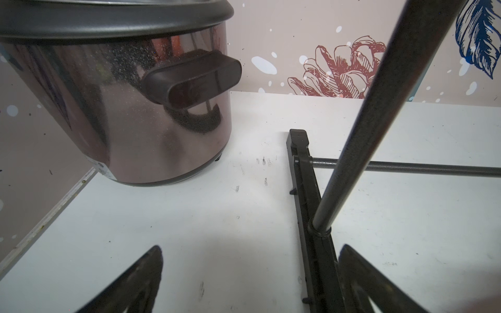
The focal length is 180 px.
Question: Sideways adjustment for the steel cooker pot at (121, 108)?
A: 99 mm to the left
B: 99 mm to the right
Answer: A

Question: How far from the camera would you say the steel cooker pot at (121, 108) is?
A: 222 mm
B: 137 mm
Answer: B

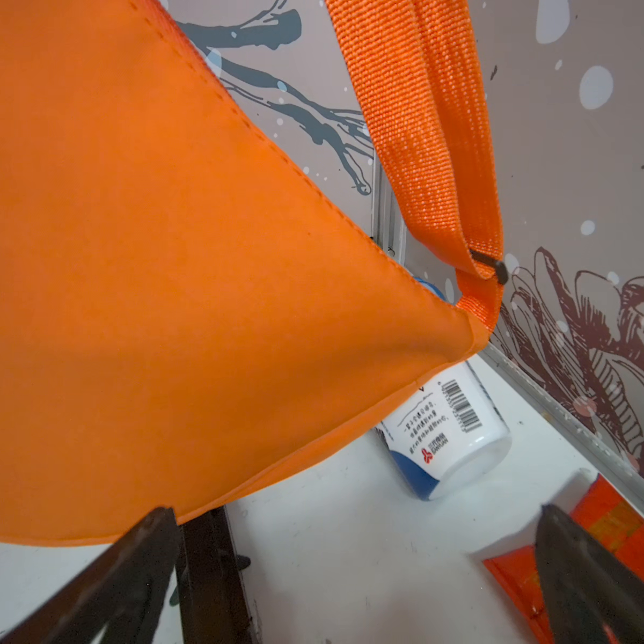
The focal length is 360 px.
Question: Sideways adjustment for the orange bag at (64, 278)?
A: 78 mm to the right
B: 78 mm to the left
Answer: B

Question: How far from the camera would you say the orange bag at (64, 278) is?
A: 96 mm
B: 48 mm
Answer: A

